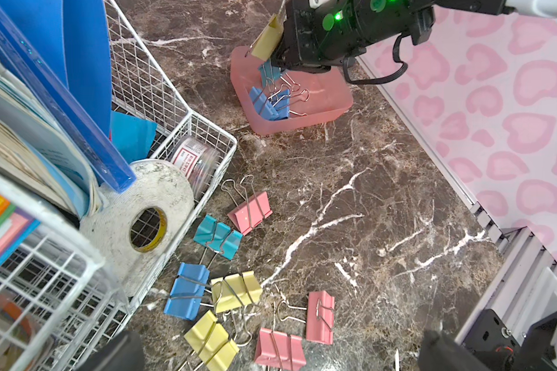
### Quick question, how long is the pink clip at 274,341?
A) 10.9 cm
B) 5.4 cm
B

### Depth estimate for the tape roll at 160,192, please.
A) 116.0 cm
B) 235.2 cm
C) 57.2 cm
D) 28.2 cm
D

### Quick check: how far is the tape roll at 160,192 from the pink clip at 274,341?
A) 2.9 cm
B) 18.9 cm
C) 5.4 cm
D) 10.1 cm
B

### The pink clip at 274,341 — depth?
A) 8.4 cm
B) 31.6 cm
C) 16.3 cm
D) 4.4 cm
B

